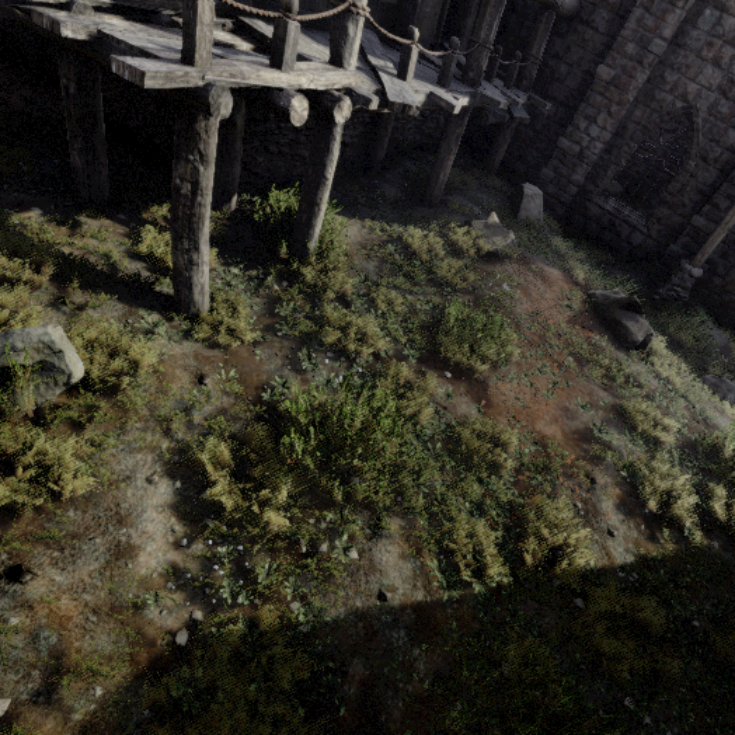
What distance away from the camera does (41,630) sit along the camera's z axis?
344 centimetres

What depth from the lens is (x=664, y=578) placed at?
5260mm

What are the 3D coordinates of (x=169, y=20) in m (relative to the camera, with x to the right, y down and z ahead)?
(-2.45, -4.32, 5.91)

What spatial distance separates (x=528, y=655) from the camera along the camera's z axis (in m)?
4.33

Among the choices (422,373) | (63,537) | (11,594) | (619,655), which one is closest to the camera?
(11,594)

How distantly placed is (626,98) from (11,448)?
16106mm

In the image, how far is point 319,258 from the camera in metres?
7.84

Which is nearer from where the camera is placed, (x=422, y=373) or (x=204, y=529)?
(x=204, y=529)

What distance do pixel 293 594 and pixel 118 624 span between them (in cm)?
145

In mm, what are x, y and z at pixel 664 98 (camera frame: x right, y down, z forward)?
(8468, -7625, 12568)

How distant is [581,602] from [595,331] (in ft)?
18.7

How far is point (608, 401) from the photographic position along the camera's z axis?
7.41 m

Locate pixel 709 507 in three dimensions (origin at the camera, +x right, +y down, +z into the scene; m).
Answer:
(4.98, 2.04, 6.19)

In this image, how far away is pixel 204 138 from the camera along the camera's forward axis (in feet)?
16.6

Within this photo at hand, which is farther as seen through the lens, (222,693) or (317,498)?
(317,498)

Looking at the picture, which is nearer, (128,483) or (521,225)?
(128,483)

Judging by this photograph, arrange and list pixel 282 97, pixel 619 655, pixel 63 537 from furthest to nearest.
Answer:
pixel 282 97 → pixel 619 655 → pixel 63 537

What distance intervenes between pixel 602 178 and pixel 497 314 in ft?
29.7

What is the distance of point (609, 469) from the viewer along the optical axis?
20.7ft

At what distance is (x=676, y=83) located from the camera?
12.3 meters

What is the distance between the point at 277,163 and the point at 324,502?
723cm

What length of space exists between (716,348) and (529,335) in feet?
24.5

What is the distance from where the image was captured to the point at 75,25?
4.88 meters
